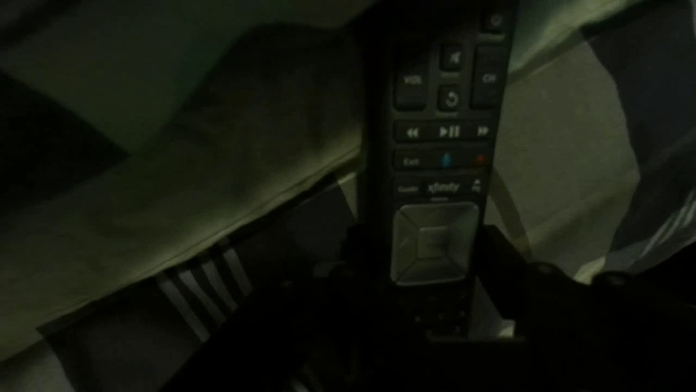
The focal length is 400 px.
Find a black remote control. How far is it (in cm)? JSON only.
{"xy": [438, 41], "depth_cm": 11.8}
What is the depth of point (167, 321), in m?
0.18
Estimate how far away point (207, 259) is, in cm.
18.0
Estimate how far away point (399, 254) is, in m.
0.14
